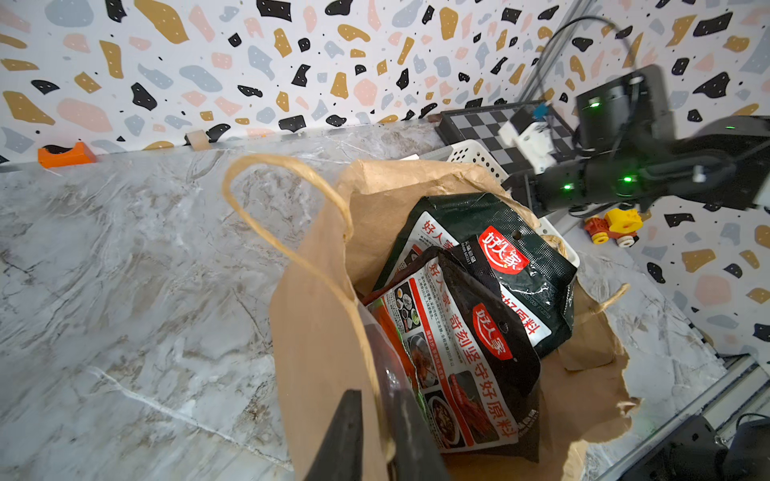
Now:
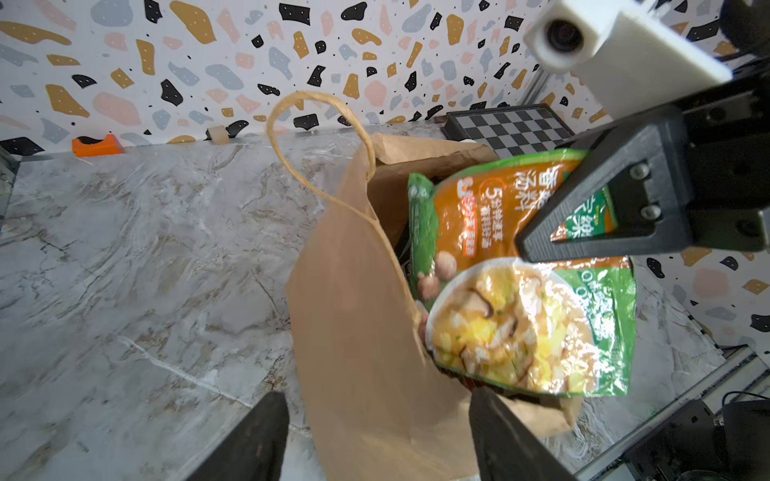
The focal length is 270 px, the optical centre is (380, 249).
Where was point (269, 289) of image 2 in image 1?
[252, 309]
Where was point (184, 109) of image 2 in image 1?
[159, 114]
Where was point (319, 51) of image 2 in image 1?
[303, 49]
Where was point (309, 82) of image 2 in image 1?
[294, 82]
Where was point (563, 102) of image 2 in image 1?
[563, 99]
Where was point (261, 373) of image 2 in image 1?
[242, 402]
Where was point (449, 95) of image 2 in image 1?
[443, 92]
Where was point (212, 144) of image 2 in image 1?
[191, 149]
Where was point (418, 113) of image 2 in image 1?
[411, 112]
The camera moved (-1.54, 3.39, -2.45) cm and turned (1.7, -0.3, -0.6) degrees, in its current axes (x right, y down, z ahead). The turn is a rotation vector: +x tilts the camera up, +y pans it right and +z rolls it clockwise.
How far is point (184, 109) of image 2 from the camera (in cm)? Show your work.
In image 1: (159, 114)
Lens distortion: small, but non-square pixels can throw off triangulation
Estimated depth: about 51.3 cm
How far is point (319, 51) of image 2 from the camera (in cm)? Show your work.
In image 1: (303, 49)
Lens distortion: small, but non-square pixels can throw off triangulation
Estimated depth: about 52.5 cm
